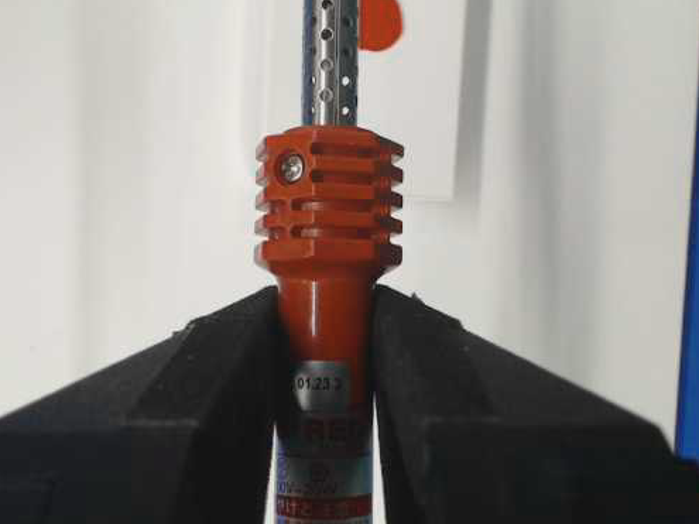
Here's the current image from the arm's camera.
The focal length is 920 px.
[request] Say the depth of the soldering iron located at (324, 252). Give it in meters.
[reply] 0.144 m
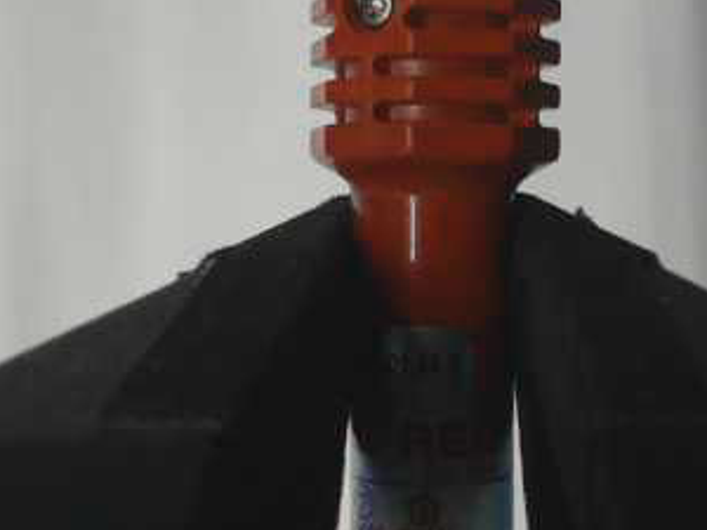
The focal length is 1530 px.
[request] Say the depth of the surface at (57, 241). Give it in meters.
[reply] 0.242 m
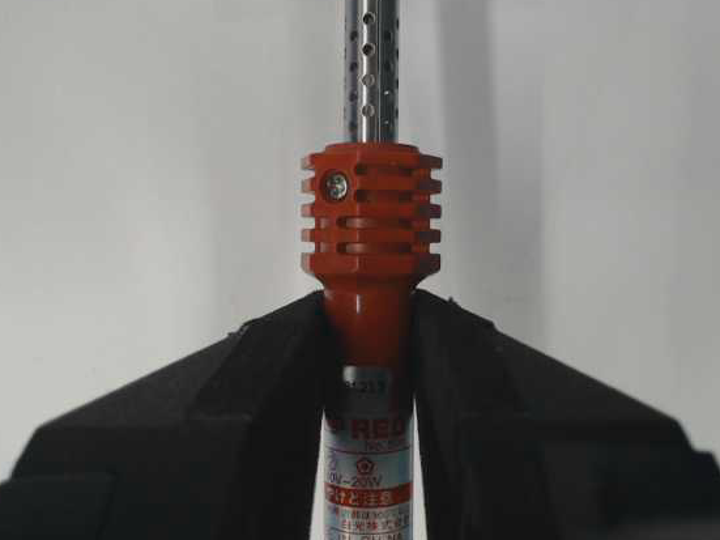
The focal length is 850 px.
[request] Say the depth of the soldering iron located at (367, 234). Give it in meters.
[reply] 0.144 m
